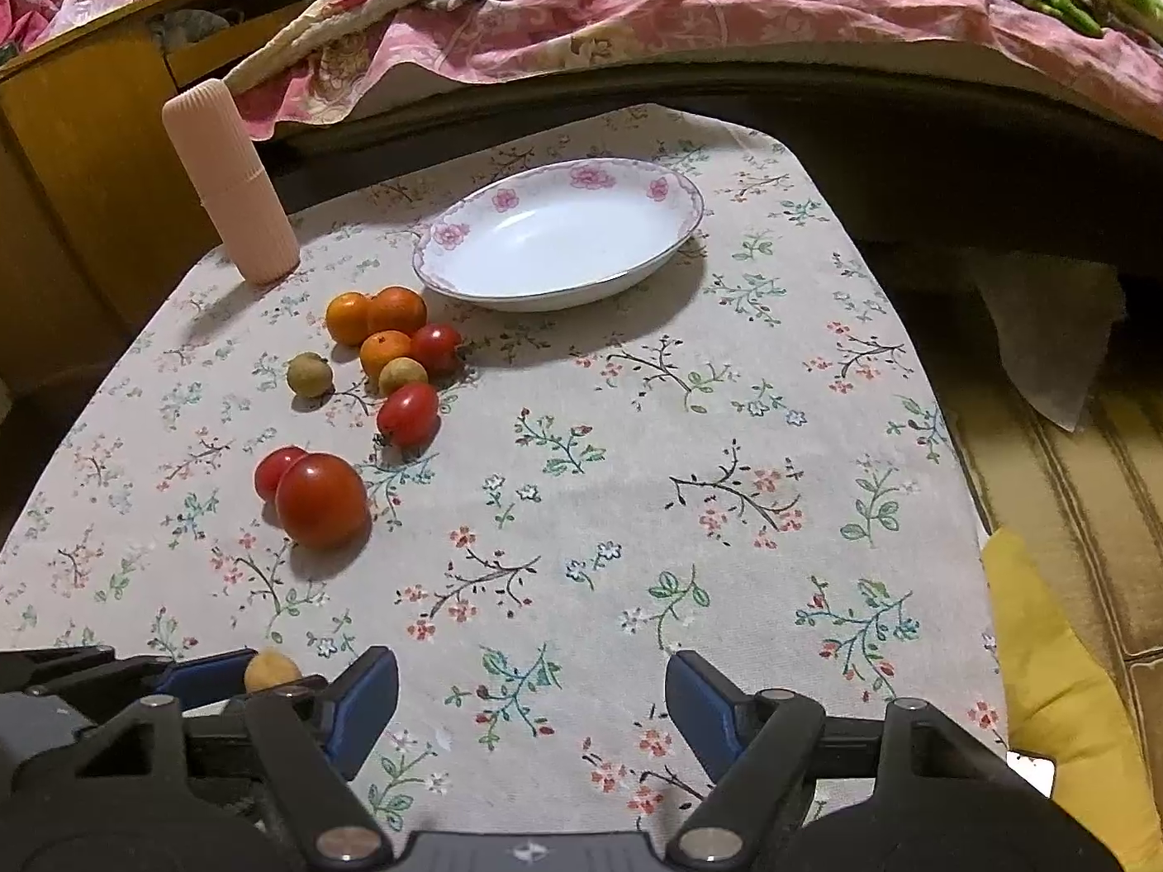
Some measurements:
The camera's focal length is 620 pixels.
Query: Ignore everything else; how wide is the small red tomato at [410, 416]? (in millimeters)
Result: about 30 millimeters
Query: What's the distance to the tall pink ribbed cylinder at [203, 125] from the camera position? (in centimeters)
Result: about 34.8 centimeters
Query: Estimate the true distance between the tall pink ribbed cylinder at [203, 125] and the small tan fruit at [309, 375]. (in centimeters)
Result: about 24.6 centimeters
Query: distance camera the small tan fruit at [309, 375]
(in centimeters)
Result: about 33.6 centimeters
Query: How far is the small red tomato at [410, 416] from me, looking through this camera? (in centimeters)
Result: about 29.1 centimeters
